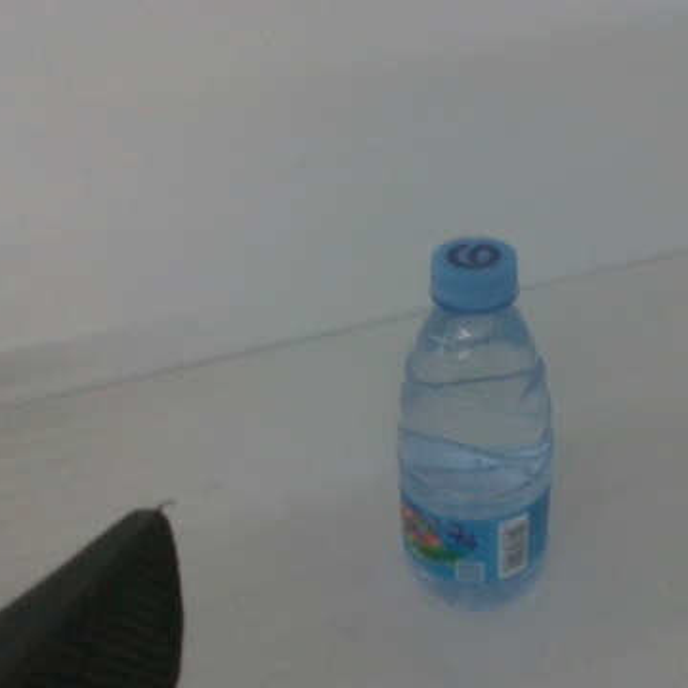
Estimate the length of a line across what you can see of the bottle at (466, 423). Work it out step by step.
Physical size ≈ 5.8 cm
Opposite edges: (400, 423), (549, 423)
Apparent size = 549 − 400 = 149 px
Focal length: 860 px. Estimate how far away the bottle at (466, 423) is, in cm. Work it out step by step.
Depth = focal length × physical size ÷ apparent size = 860 × 5.8 ÷ 149 = 33.5 cm
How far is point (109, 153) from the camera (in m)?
0.460
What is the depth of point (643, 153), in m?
0.566
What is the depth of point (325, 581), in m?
0.398
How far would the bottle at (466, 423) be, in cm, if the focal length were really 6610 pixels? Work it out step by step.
Depth = focal length × physical size ÷ apparent size = 6610 × 5.8 ÷ 149 = 257.3 cm
